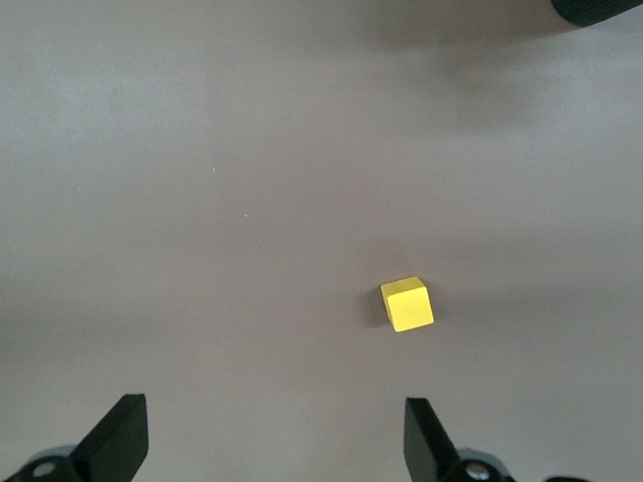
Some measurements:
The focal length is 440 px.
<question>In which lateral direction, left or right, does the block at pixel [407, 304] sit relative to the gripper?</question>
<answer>right</answer>
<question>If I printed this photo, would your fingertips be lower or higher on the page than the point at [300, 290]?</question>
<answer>lower</answer>
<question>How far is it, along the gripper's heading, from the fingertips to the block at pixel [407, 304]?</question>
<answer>356 mm</answer>
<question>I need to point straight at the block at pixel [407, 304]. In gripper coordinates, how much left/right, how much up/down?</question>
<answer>132 mm to the right; 48 mm down</answer>
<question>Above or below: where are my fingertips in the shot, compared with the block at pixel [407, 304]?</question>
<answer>below</answer>
